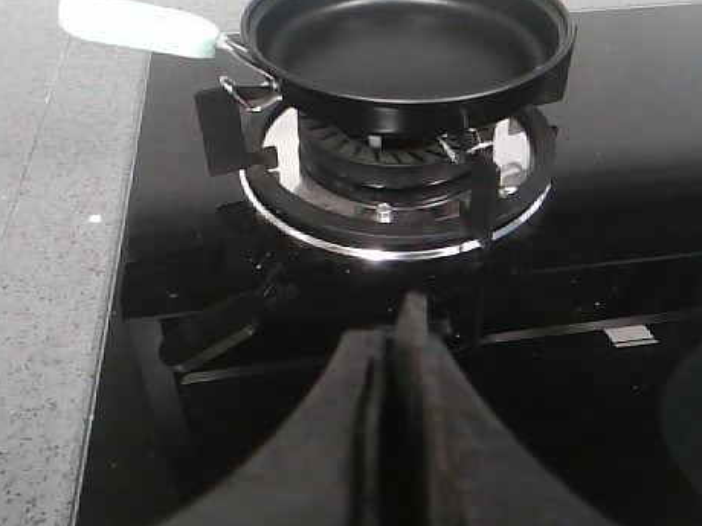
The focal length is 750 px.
**How far is pixel (391, 186) to pixel (315, 351)? Report lengths in centimetres. Number only.**
9.4

**Where along the depth axis is pixel (316, 374), counting from the camera? Report lengths in centimetres. Number only.**
31.9

**please estimate depth for pixel (315, 351)
Report lengths in centimetres. Number only.**
32.7

**farther from camera: pixel (513, 250) or pixel (524, 471)?**
pixel (513, 250)

**please estimate depth for pixel (333, 261)
Report lengths in centimetres. Number only.**
36.6

**Guess how far pixel (89, 336) is from the lens. Report lengths in centimetres. Number only.**
34.4

**Tell me the distance from the viewpoint to pixel (391, 186). Report lengths in centimetres. Number only.**
37.0

